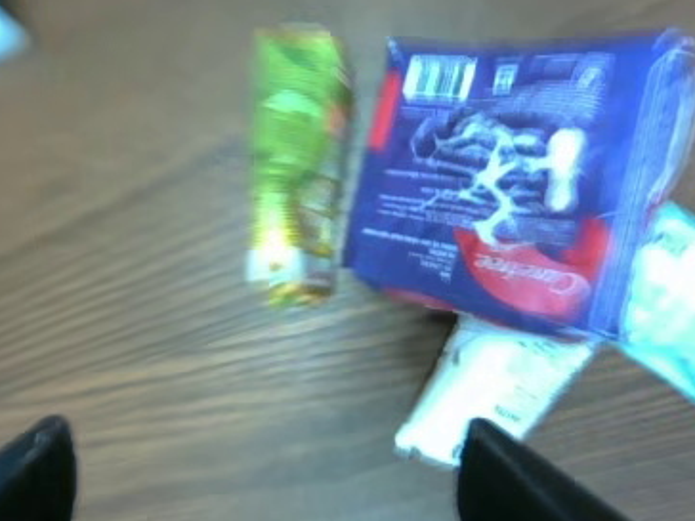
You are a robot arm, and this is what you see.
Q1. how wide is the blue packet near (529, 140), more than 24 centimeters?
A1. Nope.

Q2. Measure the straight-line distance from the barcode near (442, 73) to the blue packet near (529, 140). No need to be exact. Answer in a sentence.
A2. The barcode near (442, 73) and the blue packet near (529, 140) are 5 centimeters apart.

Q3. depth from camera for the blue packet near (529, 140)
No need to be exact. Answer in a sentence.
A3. From where the picture was taken, the blue packet near (529, 140) is about 24 centimeters away.

